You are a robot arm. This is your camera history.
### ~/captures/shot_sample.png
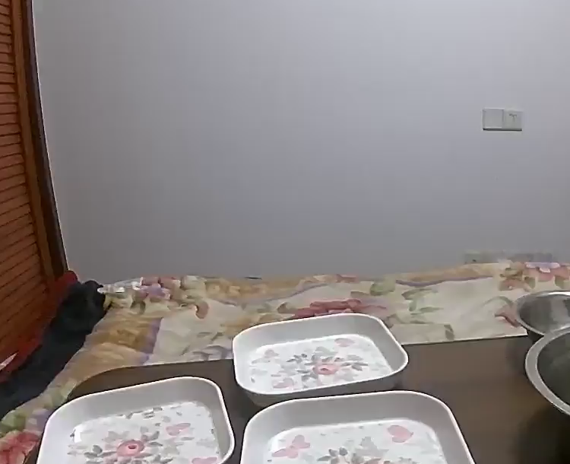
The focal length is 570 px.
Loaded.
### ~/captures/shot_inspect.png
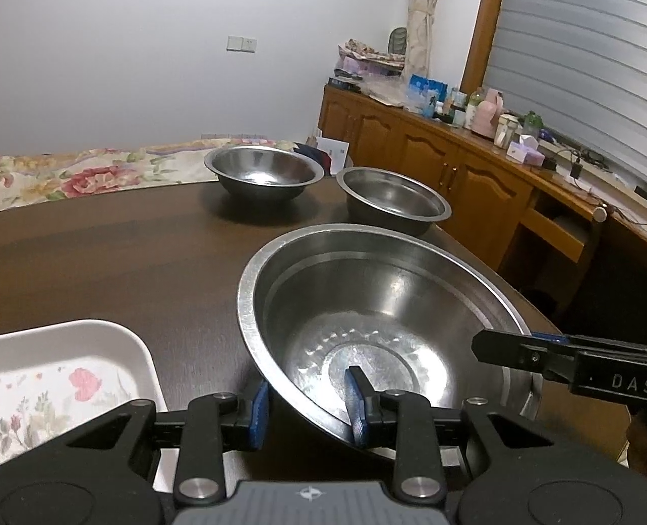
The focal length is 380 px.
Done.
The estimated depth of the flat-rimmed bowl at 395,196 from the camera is 0.5 meters.
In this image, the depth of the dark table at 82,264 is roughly 0.3 meters.
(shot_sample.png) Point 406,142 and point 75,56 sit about 1.4 meters from each other.
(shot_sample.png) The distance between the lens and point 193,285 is 1.6 meters.
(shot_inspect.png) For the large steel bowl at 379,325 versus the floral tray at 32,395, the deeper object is the large steel bowl.
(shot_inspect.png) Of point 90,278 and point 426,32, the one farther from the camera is point 426,32.
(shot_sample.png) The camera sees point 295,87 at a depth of 2.2 meters.
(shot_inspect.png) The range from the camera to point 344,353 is 0.2 meters.
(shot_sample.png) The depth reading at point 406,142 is 2.2 meters.
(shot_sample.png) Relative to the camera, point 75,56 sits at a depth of 2.2 meters.
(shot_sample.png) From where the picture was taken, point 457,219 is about 2.3 meters away.
